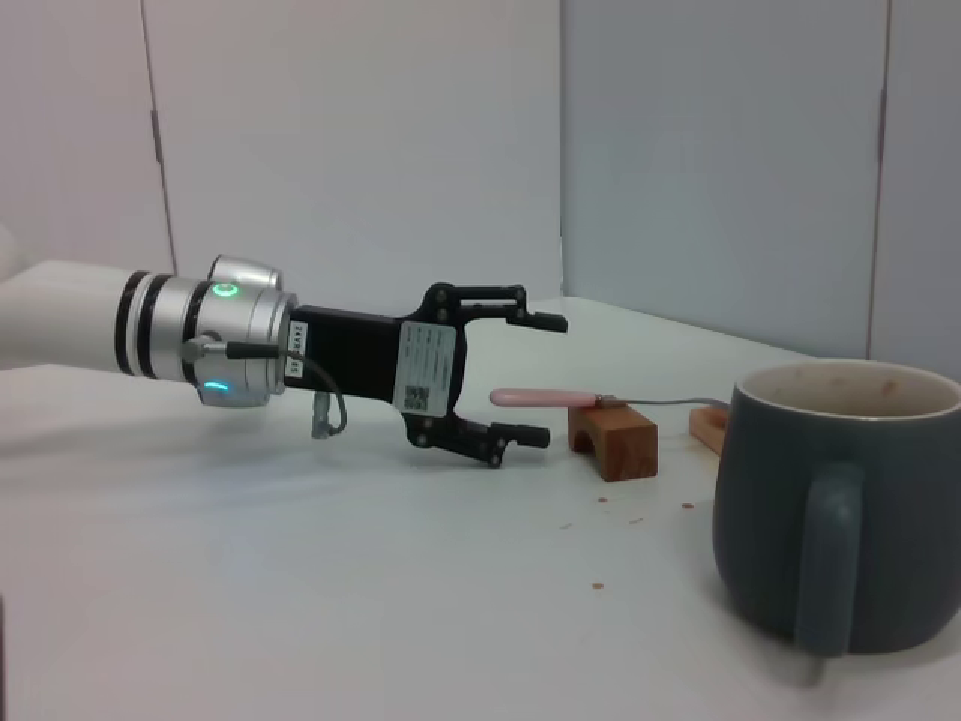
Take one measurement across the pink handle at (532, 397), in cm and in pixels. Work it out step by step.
Real span: about 6.0 cm
Edges: (490, 396), (596, 399)
Apparent span = sqrt((596 - 490)^2 + (399 - 396)^2) = 106 px
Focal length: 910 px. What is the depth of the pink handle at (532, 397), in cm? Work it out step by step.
Depth = focal length * real span / apparent span = 910 * 6.0 / 106 = 51.5 cm
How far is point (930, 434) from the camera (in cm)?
29.6
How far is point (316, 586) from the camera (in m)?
0.38
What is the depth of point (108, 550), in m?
0.42
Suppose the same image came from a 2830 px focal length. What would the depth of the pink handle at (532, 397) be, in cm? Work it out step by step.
Depth = focal length * real span / apparent span = 2830 * 6.0 / 106 = 160.2 cm
